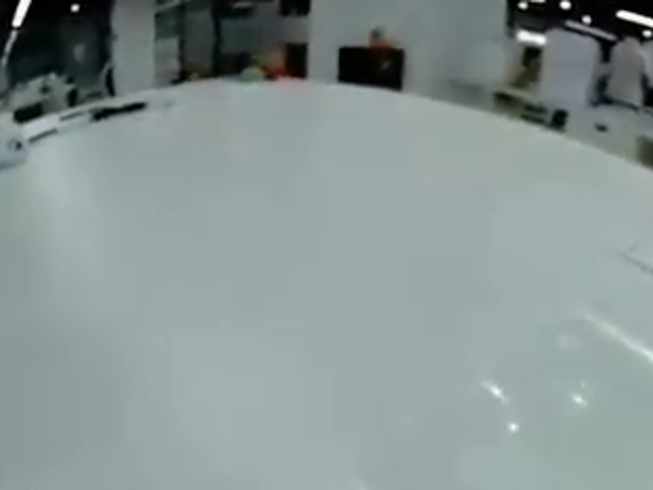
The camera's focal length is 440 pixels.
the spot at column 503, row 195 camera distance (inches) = 17
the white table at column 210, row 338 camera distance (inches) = 8
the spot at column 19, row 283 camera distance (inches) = 10
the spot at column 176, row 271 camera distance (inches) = 11
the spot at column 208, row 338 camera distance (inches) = 8
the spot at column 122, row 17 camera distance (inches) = 174
